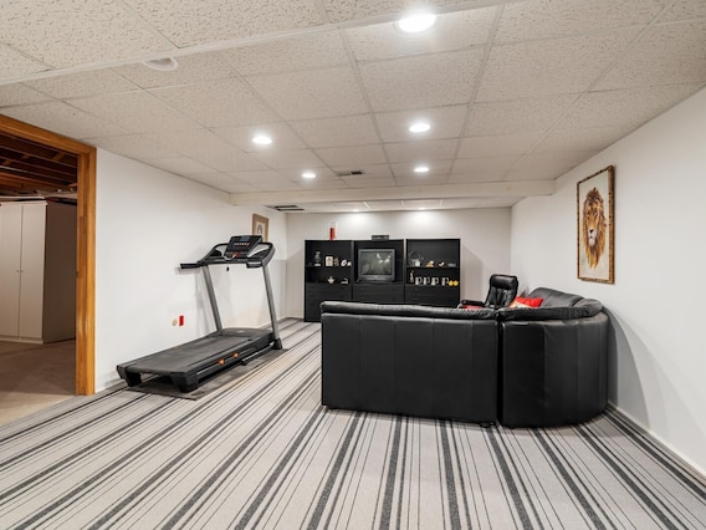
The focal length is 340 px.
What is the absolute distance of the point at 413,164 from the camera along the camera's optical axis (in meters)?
4.03

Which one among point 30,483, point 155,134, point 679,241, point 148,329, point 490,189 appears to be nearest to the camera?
point 30,483

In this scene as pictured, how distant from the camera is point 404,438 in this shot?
250 centimetres

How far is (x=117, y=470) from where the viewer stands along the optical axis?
201 centimetres

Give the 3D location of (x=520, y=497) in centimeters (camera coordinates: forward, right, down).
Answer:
(190, 92, 128)

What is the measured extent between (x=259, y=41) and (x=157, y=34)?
1.50 feet

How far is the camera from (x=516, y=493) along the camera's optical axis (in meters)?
1.93

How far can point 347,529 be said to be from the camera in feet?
5.29

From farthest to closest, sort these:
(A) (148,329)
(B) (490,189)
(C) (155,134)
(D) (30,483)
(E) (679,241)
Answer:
(B) (490,189), (A) (148,329), (C) (155,134), (E) (679,241), (D) (30,483)

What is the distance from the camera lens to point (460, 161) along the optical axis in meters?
3.90

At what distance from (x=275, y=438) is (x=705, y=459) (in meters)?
2.77

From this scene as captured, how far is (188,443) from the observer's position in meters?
2.35

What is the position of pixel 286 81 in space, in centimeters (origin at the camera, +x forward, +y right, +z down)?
(211, -42, -116)

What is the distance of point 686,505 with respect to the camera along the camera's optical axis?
1.90 m

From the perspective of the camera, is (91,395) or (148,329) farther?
(148,329)

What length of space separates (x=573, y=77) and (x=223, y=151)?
9.80 ft

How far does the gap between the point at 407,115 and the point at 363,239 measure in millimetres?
4884

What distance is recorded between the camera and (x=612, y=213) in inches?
126

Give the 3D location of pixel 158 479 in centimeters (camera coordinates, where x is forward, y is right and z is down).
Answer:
(194, -116, 127)

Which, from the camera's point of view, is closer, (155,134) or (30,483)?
(30,483)

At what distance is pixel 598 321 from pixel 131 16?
12.0ft

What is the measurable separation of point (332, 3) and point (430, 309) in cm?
218

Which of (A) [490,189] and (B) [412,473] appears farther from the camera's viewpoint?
(A) [490,189]
